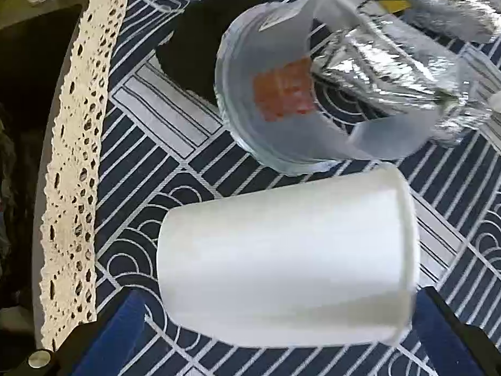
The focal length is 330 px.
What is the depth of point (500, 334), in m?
0.16
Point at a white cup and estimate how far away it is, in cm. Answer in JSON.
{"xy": [312, 262], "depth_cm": 10.6}
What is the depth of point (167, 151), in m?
0.18
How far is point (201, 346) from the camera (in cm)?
15.2
